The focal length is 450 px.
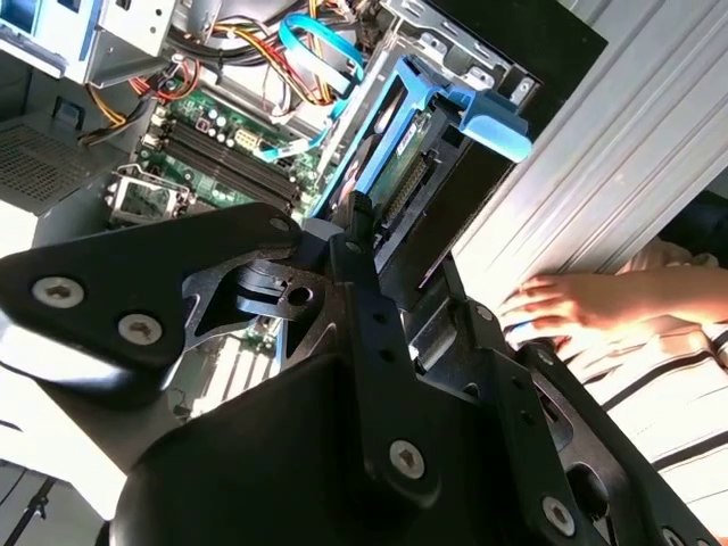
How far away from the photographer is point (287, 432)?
0.224 ft

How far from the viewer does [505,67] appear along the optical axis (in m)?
0.26

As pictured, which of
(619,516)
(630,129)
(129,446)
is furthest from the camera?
(630,129)

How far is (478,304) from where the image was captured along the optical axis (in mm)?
131

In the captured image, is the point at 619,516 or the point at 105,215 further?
the point at 105,215

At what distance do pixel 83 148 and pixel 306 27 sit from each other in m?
0.26

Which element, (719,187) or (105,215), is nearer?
(105,215)

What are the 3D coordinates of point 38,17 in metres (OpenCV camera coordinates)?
(-0.173, -0.135, 0.238)

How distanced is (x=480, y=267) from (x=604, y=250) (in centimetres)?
14.0

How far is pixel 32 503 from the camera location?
1.16 metres

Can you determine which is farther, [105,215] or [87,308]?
[105,215]

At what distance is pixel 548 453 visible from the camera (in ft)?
0.26

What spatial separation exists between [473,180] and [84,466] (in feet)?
0.37

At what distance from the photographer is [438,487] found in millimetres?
64

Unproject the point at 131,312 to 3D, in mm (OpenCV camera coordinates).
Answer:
(-37, 7, 71)

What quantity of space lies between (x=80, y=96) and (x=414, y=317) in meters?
0.42

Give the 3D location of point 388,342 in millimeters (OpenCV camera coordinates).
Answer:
(5, 14, 87)

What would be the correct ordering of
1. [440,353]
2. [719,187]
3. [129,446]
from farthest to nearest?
[719,187] > [440,353] > [129,446]

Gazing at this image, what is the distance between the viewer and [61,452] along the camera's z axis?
6.7 centimetres

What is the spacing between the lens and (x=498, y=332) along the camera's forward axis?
0.12m

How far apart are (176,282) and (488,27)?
23.1cm

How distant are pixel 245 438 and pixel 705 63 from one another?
0.52 meters

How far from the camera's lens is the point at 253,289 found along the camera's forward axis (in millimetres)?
108
